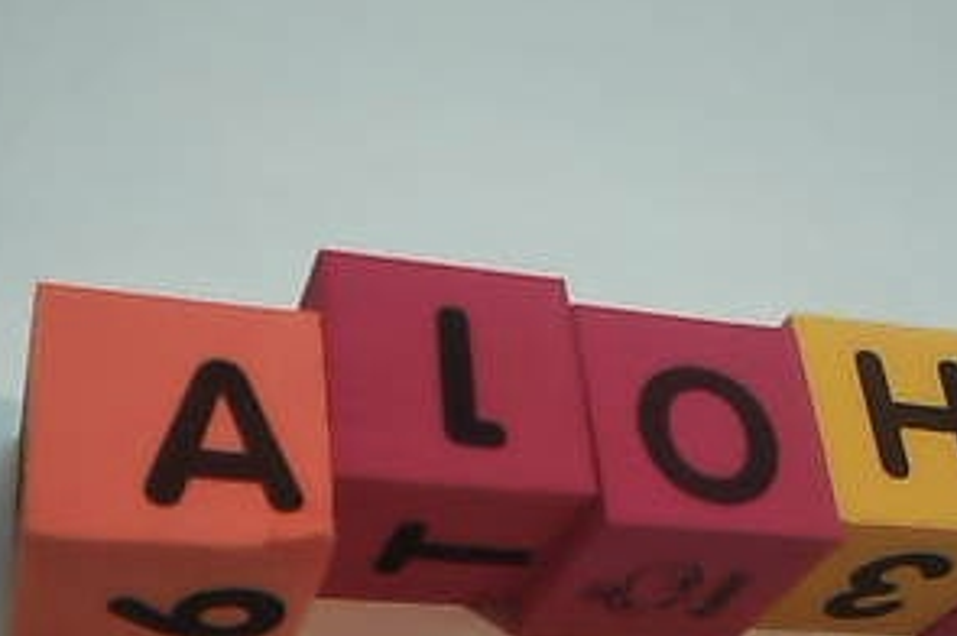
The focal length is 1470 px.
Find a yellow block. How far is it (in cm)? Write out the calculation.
Pixel: (926, 452)
Edge pixels: (900, 629), (929, 329)
Apparent span = √((929 - 900)² + (629 - 329)²) = 301 px
Actual span ≈ 6.7 cm
Distance = focal length × actual span / apparent span = 1470 × 6.7 / 301 = 32.7 cm
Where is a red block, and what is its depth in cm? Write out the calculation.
Pixel: (452, 358)
Edge pixels: (439, 265), (465, 601)
Apparent span = √((465 - 439)² + (601 - 265)²) = 337 px
Actual span ≈ 6.9 cm
Distance = focal length × actual span / apparent span = 1470 × 6.9 / 337 = 30.1 cm
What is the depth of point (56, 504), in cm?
23.9
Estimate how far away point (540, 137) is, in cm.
38.7
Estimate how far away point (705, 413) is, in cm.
29.0
